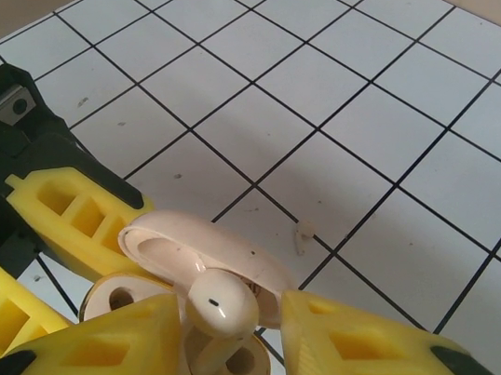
### Using top-left origin pixel coordinates, which of the lid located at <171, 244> or the earbud located at <222, 306> has the minimum vertical coordinate?
the lid

### For someone behind the camera facing the same way, is the lid on their right-hand side?
no

